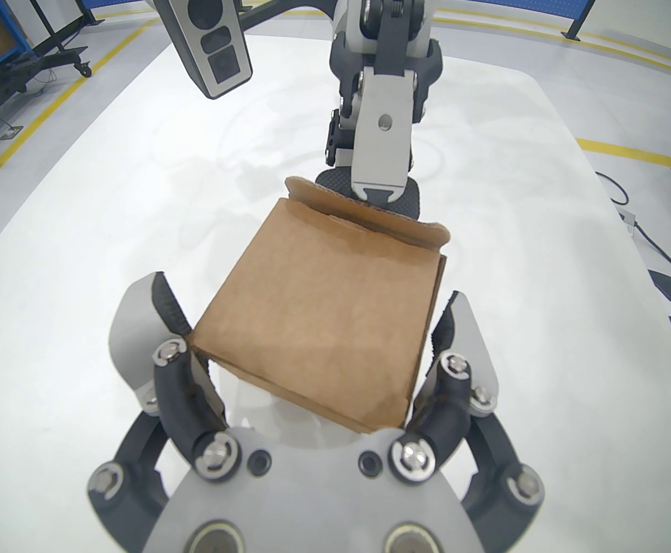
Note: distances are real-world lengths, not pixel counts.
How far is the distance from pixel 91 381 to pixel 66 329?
0.154 ft

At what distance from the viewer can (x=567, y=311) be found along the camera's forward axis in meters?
0.204

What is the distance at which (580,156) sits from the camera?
1.028 feet

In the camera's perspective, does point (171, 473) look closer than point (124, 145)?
Yes

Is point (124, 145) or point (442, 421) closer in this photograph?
point (442, 421)

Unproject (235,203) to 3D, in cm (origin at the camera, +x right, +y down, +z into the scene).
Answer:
(-8.9, -6.5, 22.7)

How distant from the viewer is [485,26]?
82.73 inches

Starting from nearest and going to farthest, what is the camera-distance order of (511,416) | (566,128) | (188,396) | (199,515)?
(199,515)
(188,396)
(511,416)
(566,128)

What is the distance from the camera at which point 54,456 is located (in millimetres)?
123

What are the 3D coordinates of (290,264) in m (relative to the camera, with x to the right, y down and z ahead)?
(-0.019, -0.005, 0.108)

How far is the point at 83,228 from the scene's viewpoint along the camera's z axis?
0.201 metres

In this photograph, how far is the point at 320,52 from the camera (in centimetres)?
38.8

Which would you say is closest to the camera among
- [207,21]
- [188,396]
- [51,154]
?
[188,396]

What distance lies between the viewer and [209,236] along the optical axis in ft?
0.680

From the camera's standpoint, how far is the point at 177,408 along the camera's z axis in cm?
6.5

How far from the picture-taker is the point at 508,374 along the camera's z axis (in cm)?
17.5

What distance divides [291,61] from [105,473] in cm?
48.0

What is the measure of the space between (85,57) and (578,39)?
4.191 metres

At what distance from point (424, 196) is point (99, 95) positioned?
7.252ft

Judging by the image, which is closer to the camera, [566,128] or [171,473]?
[171,473]

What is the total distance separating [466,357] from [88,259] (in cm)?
26.3

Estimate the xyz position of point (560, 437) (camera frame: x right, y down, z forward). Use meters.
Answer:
(0.140, 0.100, 0.157)

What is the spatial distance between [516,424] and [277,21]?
9.666 feet
